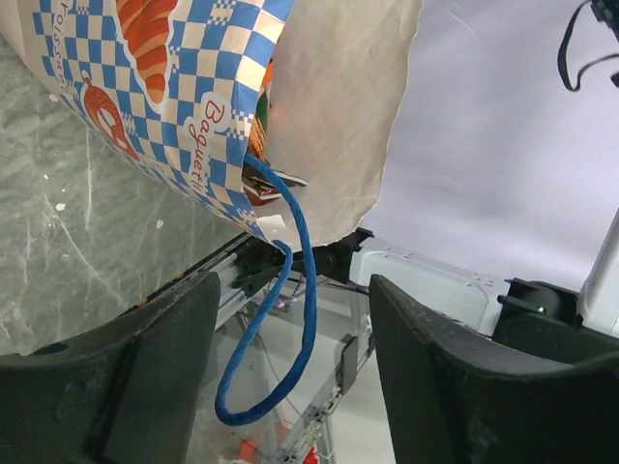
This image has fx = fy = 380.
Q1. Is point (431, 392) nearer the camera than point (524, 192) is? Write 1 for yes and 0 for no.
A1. 1

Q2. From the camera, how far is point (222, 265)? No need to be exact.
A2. Estimated at 21 inches.

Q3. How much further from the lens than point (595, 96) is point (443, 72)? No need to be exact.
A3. Something like 4 inches.

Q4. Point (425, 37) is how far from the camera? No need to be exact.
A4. I'd say 25 inches.

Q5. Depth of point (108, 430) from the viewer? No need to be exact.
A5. That's 3 inches.

